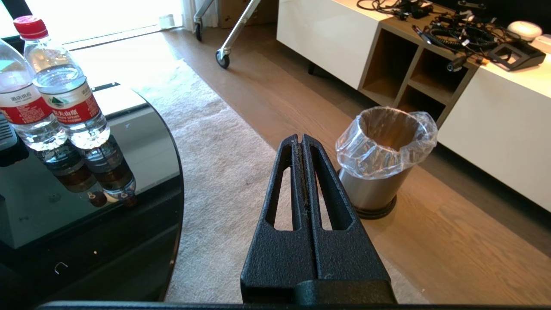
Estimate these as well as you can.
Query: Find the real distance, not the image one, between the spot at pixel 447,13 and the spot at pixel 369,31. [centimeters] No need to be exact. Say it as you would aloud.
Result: thirty-two centimetres
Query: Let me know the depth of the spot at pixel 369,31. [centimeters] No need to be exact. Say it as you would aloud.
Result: one hundred eight centimetres
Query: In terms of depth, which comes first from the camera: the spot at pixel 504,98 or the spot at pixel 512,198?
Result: the spot at pixel 504,98
